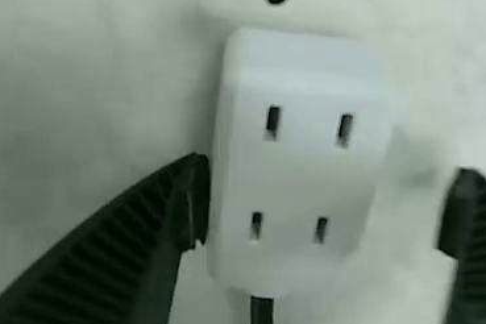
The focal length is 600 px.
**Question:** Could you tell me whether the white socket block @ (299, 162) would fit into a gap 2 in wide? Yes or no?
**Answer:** Yes

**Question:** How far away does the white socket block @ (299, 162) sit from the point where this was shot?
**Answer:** It's about 5.1 in away.

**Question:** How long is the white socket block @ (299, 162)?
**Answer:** Around 2.5 in, longest side.

